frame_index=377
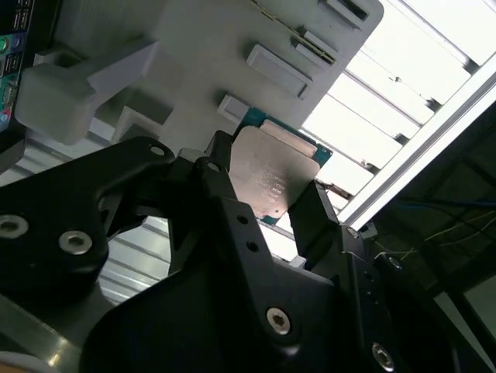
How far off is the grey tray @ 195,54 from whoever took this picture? Estimated at 25.4 centimeters.
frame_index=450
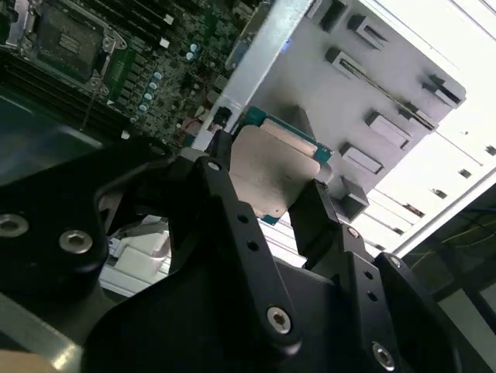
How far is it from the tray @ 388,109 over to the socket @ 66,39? approx 35.9 centimeters
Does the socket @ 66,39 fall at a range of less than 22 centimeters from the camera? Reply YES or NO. NO
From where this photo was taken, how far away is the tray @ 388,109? The tray @ 388,109 sits about 35.7 centimeters away.
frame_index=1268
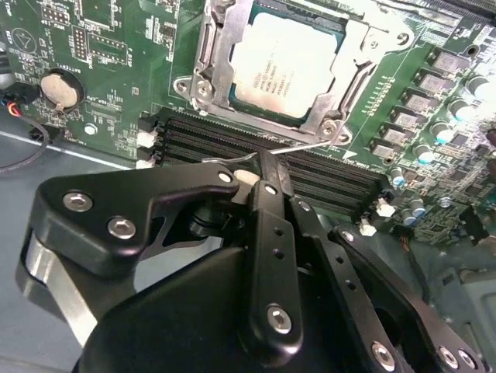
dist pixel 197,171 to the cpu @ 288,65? Just about 7.5 centimeters.
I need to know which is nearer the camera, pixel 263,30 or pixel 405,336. That would be pixel 405,336.
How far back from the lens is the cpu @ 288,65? That's 14.6 centimeters.
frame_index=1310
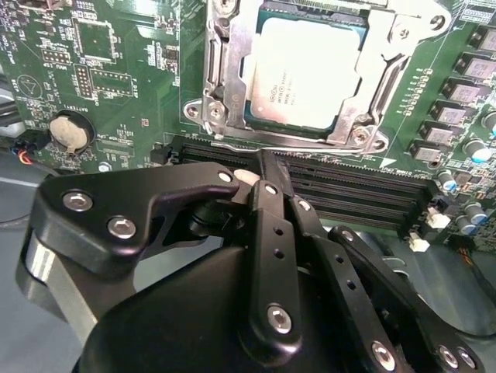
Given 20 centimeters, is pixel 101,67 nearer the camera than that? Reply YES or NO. YES
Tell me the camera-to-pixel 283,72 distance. 13.0 centimeters or so.
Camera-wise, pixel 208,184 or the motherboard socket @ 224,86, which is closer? Looks like pixel 208,184.
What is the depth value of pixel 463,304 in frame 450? About 161.7 centimeters.
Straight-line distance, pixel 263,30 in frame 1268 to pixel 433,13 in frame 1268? approx 7.3 centimeters
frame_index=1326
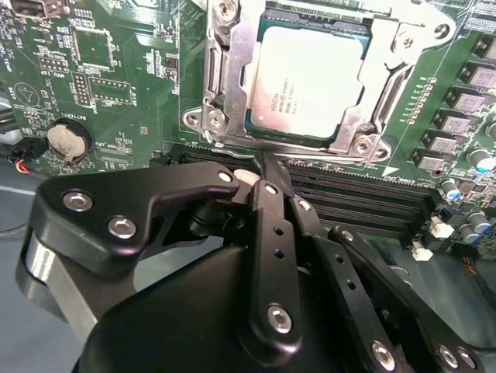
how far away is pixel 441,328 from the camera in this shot 8.6 centimeters, roughly.
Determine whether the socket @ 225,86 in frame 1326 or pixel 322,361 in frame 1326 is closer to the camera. Pixel 322,361 in frame 1326 is the nearer one.
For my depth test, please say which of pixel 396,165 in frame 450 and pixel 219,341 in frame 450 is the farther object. Pixel 396,165 in frame 450, I'd say.
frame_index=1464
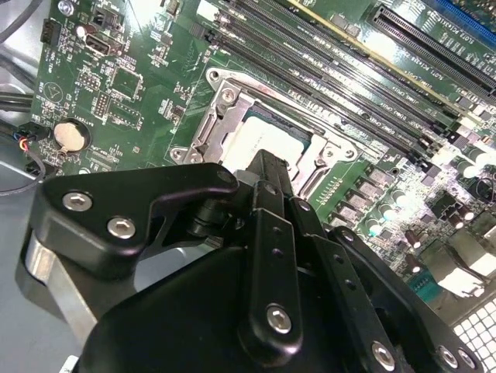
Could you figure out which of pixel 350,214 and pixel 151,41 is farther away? I think pixel 350,214.
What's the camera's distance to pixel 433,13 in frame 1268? About 13.1 centimeters from the camera.
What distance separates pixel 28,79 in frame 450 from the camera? Roughly 33.2 centimeters.
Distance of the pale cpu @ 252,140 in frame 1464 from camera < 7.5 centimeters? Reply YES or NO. NO
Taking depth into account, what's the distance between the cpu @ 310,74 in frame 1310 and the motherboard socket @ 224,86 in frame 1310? I'd say 3.8 centimeters.
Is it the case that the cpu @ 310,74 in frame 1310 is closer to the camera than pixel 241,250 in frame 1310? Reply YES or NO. NO
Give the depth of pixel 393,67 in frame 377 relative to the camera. Approximately 26.4 centimeters.
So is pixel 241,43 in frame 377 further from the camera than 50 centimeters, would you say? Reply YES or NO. NO
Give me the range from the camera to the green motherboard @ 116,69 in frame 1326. Somewhere near 14.1 centimeters.
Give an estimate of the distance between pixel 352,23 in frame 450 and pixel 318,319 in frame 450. roughly 31.5 centimeters
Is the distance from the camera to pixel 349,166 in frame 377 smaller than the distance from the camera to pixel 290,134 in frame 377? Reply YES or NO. NO
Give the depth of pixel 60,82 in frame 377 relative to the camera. Pixel 60,82 in frame 377 sits about 13.5 centimeters away.
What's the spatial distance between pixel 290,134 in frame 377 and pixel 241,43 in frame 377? 14.8 centimeters or so.
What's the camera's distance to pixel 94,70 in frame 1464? It's about 18.3 centimeters away.
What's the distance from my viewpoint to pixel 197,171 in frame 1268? Roughly 10.6 centimeters.
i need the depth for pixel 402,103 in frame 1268 15.6 centimeters from the camera.
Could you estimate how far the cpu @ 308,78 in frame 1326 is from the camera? 12.6 centimeters, roughly.
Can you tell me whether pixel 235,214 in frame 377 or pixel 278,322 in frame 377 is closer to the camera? Pixel 278,322 in frame 377 is closer.
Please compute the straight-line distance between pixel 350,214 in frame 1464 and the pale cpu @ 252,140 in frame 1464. It's about 8.3 centimeters.
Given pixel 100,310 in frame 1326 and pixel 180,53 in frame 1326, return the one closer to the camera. Pixel 100,310 in frame 1326, it seems.
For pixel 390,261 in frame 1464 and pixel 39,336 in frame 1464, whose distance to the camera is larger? It would be pixel 390,261 in frame 1464.
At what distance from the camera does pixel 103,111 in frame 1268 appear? Somewhere near 18.4 centimeters.
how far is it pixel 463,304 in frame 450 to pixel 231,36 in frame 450 Approximately 192.4 centimeters.
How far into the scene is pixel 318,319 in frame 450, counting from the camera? About 7.6 centimeters from the camera.
